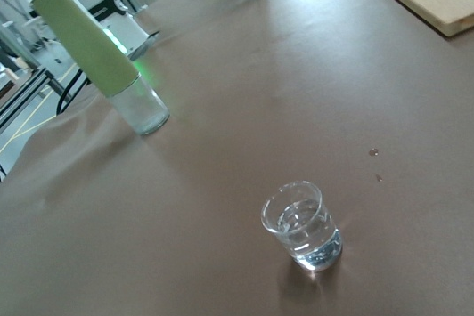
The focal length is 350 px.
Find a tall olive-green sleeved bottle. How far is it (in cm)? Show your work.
Location: (97, 53)
Opposite edges: (84, 72), (117, 45)
Apparent size = sqrt((117 - 84)**2 + (72 - 45)**2) = 43 px
True size ~ 6.6 cm
Depth = focal length * true size / apparent size = 350 * 6.6 / 43 = 53.7 cm
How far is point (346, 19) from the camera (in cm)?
57.8
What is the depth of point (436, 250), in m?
0.250
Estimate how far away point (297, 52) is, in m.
0.571
